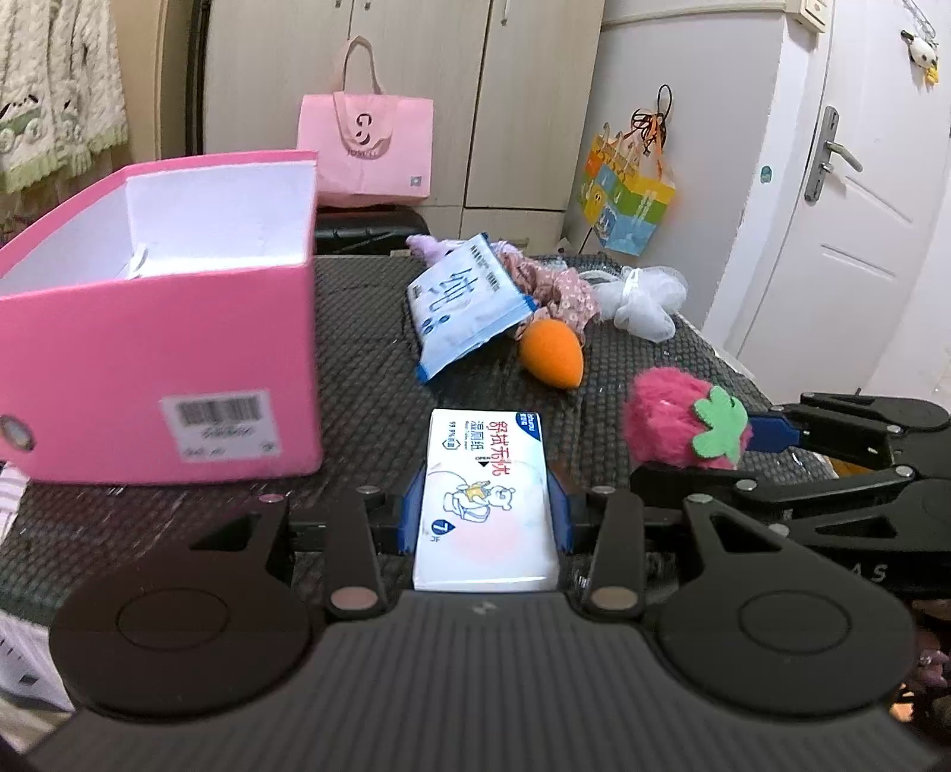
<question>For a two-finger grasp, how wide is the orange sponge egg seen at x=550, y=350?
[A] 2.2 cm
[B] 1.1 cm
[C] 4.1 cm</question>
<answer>C</answer>
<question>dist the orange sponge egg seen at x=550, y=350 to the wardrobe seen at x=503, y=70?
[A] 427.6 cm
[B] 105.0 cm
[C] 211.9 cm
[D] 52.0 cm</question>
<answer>B</answer>
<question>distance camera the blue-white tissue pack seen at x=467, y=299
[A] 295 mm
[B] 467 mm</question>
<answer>A</answer>
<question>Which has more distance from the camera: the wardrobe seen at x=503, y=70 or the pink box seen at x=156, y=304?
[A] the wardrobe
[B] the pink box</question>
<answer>A</answer>
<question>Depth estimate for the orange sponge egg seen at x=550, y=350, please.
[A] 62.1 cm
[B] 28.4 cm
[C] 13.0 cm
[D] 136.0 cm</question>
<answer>B</answer>
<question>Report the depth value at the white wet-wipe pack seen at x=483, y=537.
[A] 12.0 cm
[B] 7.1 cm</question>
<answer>A</answer>
